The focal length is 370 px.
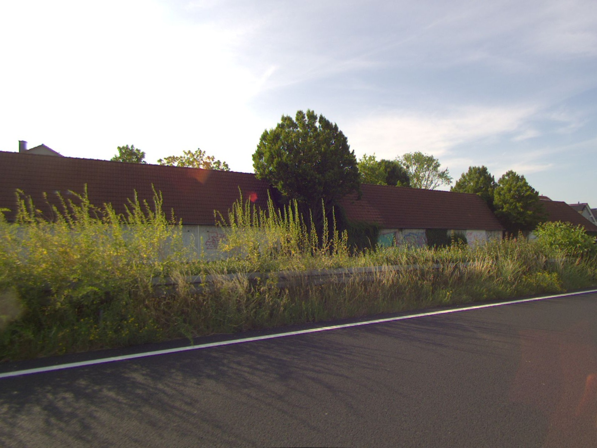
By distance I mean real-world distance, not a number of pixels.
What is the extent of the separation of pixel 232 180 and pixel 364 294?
22332mm

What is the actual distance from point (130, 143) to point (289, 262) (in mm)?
32086

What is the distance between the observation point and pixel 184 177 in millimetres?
26461

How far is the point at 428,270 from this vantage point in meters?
8.45

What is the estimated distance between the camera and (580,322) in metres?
5.91

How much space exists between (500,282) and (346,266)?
4067 millimetres

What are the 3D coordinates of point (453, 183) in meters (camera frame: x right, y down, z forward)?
(19.42, -4.85, 45.30)

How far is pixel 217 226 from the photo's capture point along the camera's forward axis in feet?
83.0

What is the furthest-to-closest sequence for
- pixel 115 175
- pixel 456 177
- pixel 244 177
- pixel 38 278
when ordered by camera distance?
pixel 456 177 > pixel 244 177 > pixel 115 175 > pixel 38 278

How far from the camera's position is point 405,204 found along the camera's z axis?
3511cm

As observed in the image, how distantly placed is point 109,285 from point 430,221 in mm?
33353

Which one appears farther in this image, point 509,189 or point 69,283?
point 509,189

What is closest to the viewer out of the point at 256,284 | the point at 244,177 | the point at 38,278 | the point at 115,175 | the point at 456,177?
the point at 38,278

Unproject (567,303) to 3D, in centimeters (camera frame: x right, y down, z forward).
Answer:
(556, 158, 742)

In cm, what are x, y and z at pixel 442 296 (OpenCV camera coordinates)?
(293, 141, 738)

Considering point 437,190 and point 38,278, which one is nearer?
point 38,278

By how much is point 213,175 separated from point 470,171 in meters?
32.6

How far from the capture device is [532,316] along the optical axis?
6.31m

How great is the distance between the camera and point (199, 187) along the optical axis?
2641cm

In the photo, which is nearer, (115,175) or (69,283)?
(69,283)

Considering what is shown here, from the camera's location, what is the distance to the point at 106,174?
2401 cm

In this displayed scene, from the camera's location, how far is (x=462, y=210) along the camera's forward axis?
38.7 m

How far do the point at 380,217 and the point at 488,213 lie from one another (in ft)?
53.2
